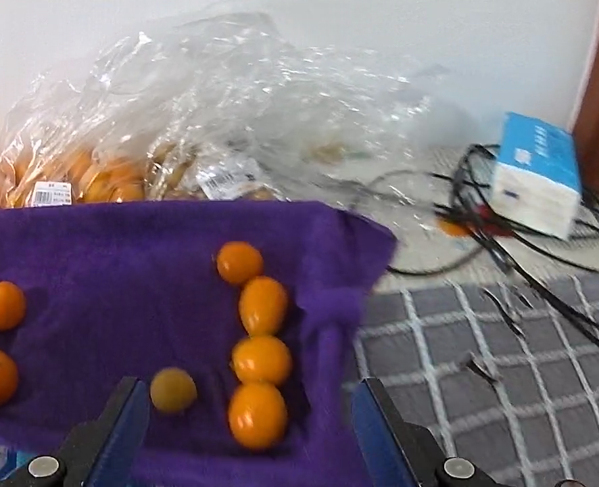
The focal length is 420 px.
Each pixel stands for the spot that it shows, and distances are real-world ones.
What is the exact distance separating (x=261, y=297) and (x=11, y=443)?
0.604 feet

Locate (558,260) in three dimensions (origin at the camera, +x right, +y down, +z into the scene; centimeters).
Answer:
(24.2, 1.1, 33.3)

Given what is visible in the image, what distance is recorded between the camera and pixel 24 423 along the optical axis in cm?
21.2

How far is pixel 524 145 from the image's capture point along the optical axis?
0.371 m

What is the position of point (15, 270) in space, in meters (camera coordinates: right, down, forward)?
(-0.254, 0.020, 0.312)

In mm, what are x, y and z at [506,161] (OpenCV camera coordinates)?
(193, -79, 350)

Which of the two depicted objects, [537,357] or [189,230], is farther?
[189,230]

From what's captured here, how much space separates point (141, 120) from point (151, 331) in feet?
0.723

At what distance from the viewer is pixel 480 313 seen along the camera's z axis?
0.937 ft

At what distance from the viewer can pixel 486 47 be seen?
0.403 metres

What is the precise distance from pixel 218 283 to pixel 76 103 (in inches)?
9.57

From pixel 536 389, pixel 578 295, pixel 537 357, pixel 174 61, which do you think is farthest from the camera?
pixel 174 61

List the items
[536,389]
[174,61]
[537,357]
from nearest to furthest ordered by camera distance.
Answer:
[536,389] → [537,357] → [174,61]

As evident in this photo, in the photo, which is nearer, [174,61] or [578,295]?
[578,295]

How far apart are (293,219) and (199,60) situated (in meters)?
0.188

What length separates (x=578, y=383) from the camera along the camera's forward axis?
243mm

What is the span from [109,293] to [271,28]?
288mm

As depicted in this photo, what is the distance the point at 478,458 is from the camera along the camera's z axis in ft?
0.679

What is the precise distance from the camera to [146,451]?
0.181m

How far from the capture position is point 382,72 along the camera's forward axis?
326 millimetres

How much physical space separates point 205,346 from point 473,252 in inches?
9.26

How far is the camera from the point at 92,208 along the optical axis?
0.327 m

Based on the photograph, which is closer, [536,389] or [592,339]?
[536,389]
